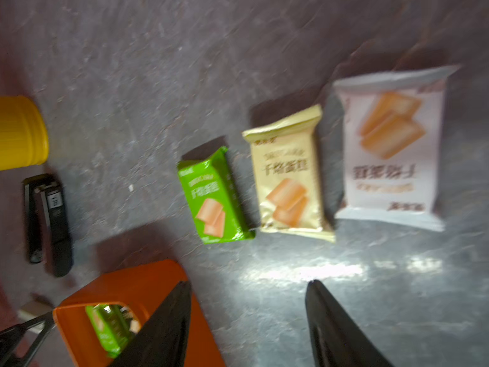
fingertips to the green packet at pixel (206,179) (metres; count right and up and forward as positive) ... (-0.03, +0.01, +0.09)
fingertips to the white foil cookie packet at pixel (391,102) (metres; use signs: + is right and up and forward) ... (+0.07, +0.07, +0.05)
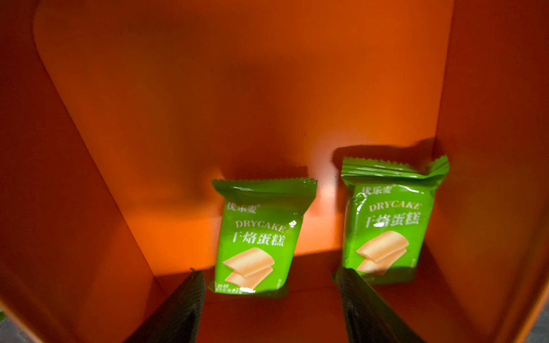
fingertips to the green packet at pixel (389,206) (metres; count right and up and forward as positive) ... (+0.06, +0.03, +0.02)
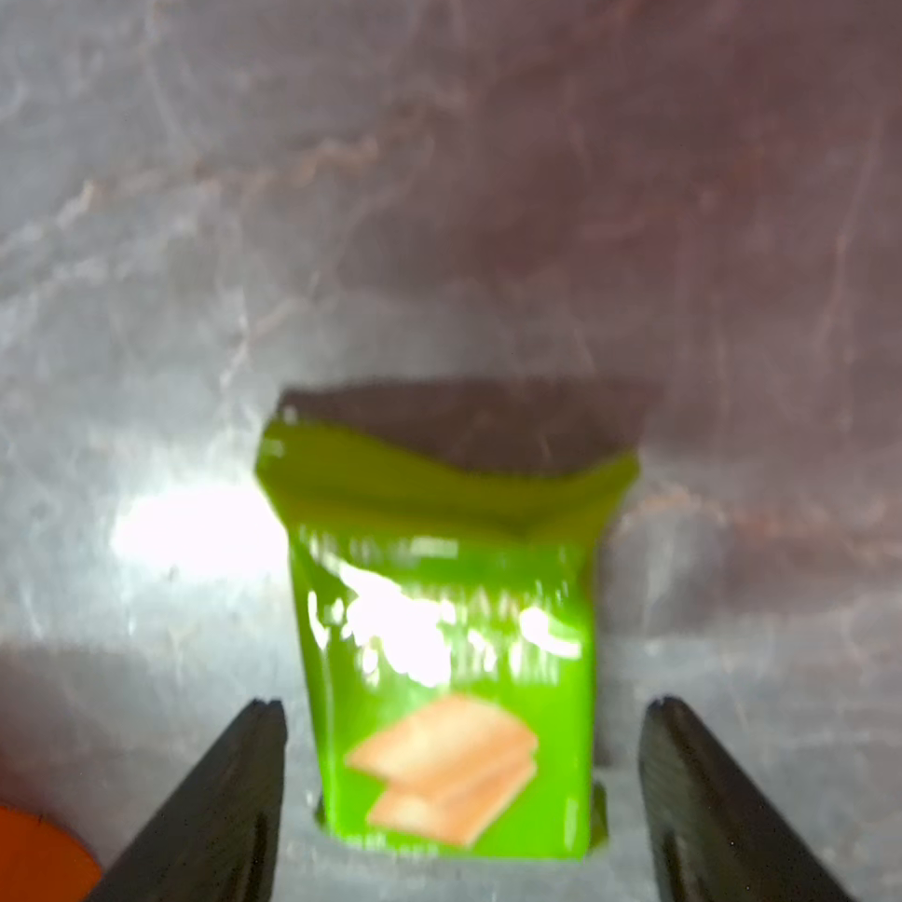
fingertips to the green packet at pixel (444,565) (metres; positive means right and up and forward) ... (+0.00, +0.03, +0.00)
